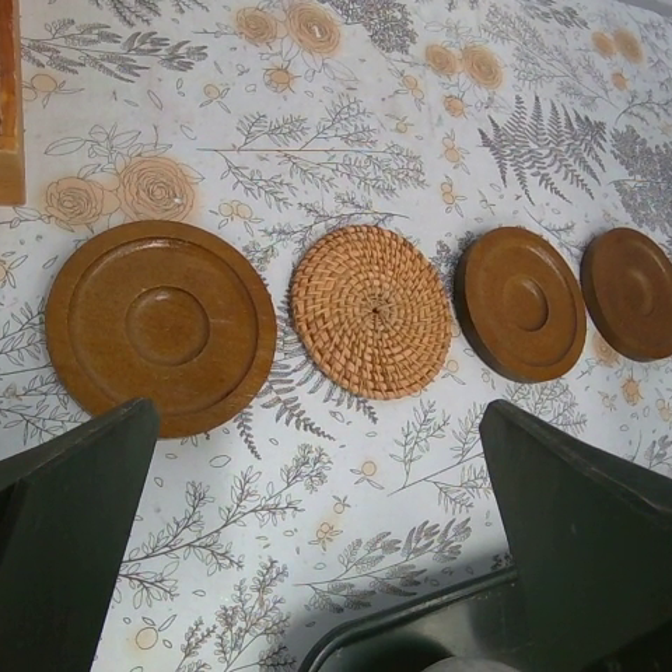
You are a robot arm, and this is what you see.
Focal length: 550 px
[request] Robot self-check: advance 200 millimeters in gripper direction; still short of the brown wooden coaster at [161, 314]?
[reply] No.
[request] Ignoring left-right and up-down, how far ahead of the fingers along the tool axis is the woven straw coaster at [373, 315]?
[reply] 136 millimeters.
[request] Quick sanity check: is the ringed wooden coaster at [633, 294] closer than 700 millimeters to the end effector tips?
[reply] Yes.
[request] Is the gripper more to the left than the brown wooden coaster at [161, 314] is?
[reply] No.
